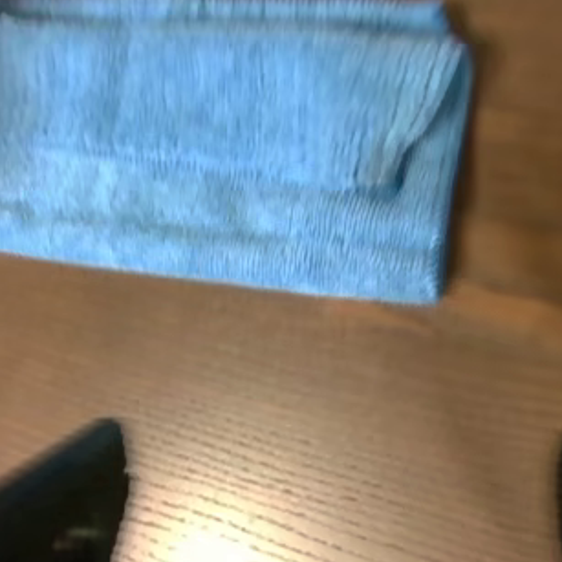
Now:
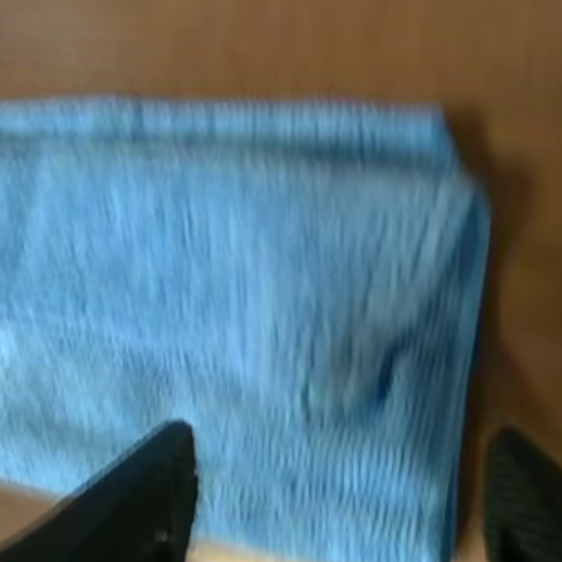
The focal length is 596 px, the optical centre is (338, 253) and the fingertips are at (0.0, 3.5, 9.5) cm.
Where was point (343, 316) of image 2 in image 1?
[380, 125]
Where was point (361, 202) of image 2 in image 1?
[391, 53]
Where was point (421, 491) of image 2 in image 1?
[426, 237]
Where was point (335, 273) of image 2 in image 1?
[376, 97]
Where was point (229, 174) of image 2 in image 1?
[294, 39]
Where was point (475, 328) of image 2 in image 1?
[459, 145]
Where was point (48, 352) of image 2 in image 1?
[144, 178]
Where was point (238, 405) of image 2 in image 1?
[300, 198]
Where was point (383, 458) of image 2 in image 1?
[402, 219]
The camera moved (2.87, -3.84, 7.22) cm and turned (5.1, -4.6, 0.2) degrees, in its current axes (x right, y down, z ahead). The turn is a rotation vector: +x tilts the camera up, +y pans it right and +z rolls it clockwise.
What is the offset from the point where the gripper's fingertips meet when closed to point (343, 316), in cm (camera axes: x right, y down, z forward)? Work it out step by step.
In image 1: (380, 125)
Lens distortion: small
Without the rotation = (380, 125) rotated by (-5.1, 4.6, -0.2) degrees = (427, 179)
Shift in y = 179 - 316 = -137 px
Pixels from centre = 179 - 253 = -74 px
Depth = (focal length * move down - pixels from centre * move ahead) / shift = (596 * (-3.84) - (-74) * 7.22) / (-137) = (-2288.64 - (-534.28)) / (-137) = -1754.36 / (-137) = 12.8 cm
Right of the camera = (x - centre x) * depth / focal length = (343 - 338) * 12.8 / 596 = 0.1 cm
Down from the camera = (y - centre y) * depth / focal length = (316 - 253) * 12.8 / 596 = 1.4 cm
From the fingertips = (right, down, depth) - fingertips = (0.1, 1.4, 12.8) - (0.0, 3.5, 9.5) = (0.1, -2.1, 3.3) cm
Between the fingers? no
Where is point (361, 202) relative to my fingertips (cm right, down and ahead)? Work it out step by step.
In image 1: (391, 53)
Lens distortion: small
Without the rotation = (391, 53) rotated by (-5.1, 4.6, -0.2) degrees = (437, 109)
Shift in y = 109 - 202 = -93 px
Pixels from centre = 109 - 253 = -144 px
Depth = (focal length * move down - pixels from centre * move ahead) / shift = (596 * (-3.84) - (-144) * 7.22) / (-93) = (-2288.64 - (-1039.68)) / (-93) = -1248.96 / (-93) = 13.4 cm
Right of the camera = (x - centre x) * depth / focal length = (361 - 338) * 13.4 / 596 = 0.5 cm
Down from the camera = (y - centre y) * depth / focal length = (202 - 253) * 13.4 / 596 = -1.1 cm
From the fingertips = (right, down, depth) - fingertips = (0.5, -1.1, 13.4) - (0.0, 3.5, 9.5) = (0.5, -4.6, 3.9) cm
Between the fingers? no
